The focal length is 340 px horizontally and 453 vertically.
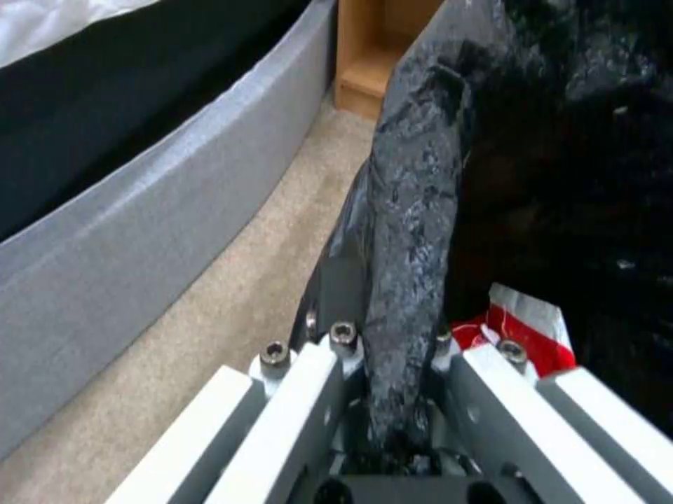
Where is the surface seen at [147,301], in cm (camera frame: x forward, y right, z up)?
(50.2, -27.6, -5.7)

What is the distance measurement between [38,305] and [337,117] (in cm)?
66.8

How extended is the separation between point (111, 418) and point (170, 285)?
156 millimetres

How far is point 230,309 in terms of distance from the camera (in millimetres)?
555

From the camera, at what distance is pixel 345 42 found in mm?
814

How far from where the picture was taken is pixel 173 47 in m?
0.465

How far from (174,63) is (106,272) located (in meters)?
0.232

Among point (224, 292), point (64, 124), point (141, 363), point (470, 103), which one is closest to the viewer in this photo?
point (470, 103)

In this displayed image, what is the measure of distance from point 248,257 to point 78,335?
10.26 inches

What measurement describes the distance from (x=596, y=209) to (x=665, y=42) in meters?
0.077

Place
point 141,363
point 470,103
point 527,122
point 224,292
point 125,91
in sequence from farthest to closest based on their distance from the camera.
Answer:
point 224,292 > point 141,363 > point 125,91 > point 527,122 > point 470,103

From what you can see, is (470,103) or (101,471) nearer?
(470,103)

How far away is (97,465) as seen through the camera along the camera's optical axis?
1.381ft

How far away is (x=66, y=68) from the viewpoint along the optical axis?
0.365m

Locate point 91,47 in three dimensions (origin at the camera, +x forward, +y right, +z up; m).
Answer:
(0.379, -0.272, 0.170)

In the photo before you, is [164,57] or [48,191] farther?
[164,57]

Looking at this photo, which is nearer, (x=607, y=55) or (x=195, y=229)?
(x=607, y=55)

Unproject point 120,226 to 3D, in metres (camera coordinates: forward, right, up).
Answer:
(0.428, -0.270, 0.022)

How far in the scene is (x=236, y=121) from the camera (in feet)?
1.777

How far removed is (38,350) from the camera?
0.396 metres

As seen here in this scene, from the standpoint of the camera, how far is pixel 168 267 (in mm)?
515

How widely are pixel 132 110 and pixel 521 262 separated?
18.46 inches

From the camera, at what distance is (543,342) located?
0.228 meters
